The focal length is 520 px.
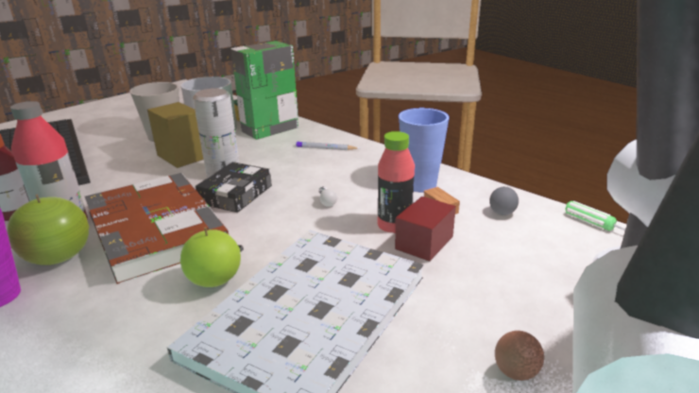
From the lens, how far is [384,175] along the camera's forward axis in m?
0.64

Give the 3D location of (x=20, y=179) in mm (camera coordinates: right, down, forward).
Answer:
(-445, -24, 720)

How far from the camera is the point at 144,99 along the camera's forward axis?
916 mm

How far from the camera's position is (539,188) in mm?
2124

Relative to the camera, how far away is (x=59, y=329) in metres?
0.53

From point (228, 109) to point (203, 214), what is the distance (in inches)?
7.23

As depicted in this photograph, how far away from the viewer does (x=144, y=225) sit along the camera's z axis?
25.92 inches

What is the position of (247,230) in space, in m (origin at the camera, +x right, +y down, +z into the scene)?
(-0.135, 0.044, 0.691)

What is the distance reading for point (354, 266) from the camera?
58.1 centimetres

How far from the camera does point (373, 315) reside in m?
0.51

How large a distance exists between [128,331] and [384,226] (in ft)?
1.05

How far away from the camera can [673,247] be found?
235 mm

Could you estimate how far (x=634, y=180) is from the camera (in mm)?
483

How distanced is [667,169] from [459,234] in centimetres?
27.1

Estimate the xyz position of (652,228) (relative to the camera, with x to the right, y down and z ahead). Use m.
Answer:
(0.152, 0.016, 0.254)

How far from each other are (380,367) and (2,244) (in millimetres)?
407
